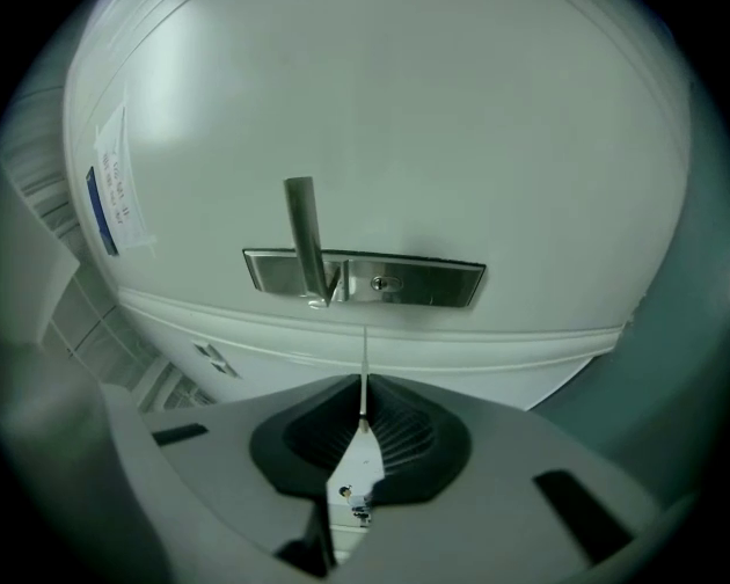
> Which is further off, the silver lock plate seen at (x=365, y=279) or point (x=425, y=408)?
The silver lock plate seen at (x=365, y=279)
> Let me check the distance from point (x=466, y=189) to the silver lock plate seen at (x=365, y=279).
15.4 centimetres
> does the camera sit more than 30 centimetres from point (x=300, y=293)
Answer yes or no.
No
> Point (x=299, y=197) and point (x=289, y=243): which of them is farther from the lens?
Point (x=289, y=243)
> How far off is point (x=341, y=311) from whoever took this picture?
27.0 centimetres
> Is it the case that point (x=525, y=297) lies farther from the camera than point (x=466, y=189)? Answer yes or no.
Yes
> What's the distance between point (x=341, y=311) and point (x=289, y=243)?
12.5 centimetres
